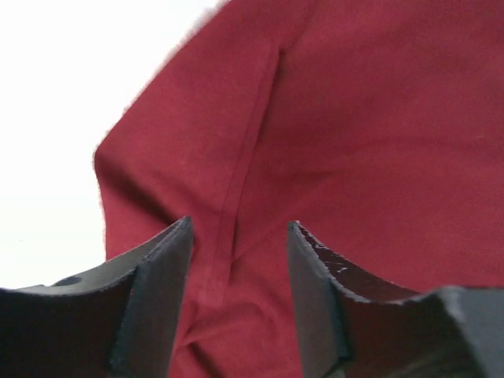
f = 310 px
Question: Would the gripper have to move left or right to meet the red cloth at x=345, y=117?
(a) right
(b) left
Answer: (a) right

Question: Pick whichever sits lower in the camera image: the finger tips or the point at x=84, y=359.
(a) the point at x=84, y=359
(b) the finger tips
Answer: (a) the point at x=84, y=359

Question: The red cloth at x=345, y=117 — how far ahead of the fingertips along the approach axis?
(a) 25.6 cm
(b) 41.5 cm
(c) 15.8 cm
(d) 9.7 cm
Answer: (d) 9.7 cm

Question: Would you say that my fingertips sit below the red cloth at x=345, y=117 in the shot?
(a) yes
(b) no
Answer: (a) yes

